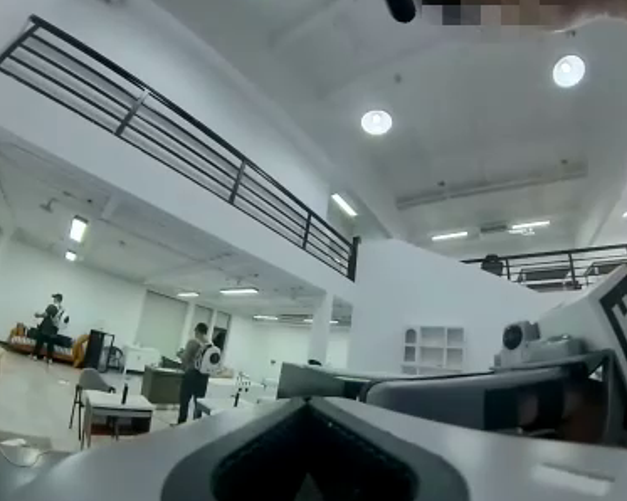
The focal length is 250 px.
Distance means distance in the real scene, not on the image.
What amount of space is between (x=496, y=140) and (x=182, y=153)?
5648 millimetres

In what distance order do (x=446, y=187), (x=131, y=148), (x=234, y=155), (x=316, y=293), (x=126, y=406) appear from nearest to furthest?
(x=126, y=406)
(x=131, y=148)
(x=234, y=155)
(x=316, y=293)
(x=446, y=187)

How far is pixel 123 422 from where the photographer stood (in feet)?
5.84

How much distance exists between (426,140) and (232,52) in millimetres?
3950

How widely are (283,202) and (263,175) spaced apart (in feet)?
1.65

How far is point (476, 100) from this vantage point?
12.738ft

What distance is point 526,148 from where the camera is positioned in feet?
14.22

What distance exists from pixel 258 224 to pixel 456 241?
6980mm

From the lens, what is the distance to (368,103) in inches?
177.64

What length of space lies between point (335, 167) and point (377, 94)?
1.58 m

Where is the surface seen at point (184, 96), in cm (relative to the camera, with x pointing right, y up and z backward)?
(-158.2, 195.4, -275.3)

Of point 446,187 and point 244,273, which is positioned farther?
point 446,187

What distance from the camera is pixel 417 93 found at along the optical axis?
411.7 centimetres

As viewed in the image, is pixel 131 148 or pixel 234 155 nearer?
pixel 131 148

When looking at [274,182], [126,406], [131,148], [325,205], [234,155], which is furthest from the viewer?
[325,205]

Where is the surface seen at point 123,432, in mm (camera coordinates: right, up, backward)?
(-1846, -1722, -1720)

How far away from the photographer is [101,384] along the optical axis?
2.31 metres

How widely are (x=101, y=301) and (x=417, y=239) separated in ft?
29.73

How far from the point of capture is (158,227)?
9.263 ft

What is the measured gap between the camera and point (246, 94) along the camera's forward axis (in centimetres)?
368.7

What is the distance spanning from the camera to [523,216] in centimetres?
595.9

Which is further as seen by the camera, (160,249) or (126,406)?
(160,249)

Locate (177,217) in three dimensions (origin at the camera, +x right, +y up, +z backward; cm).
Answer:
(-135.6, 34.9, -236.5)
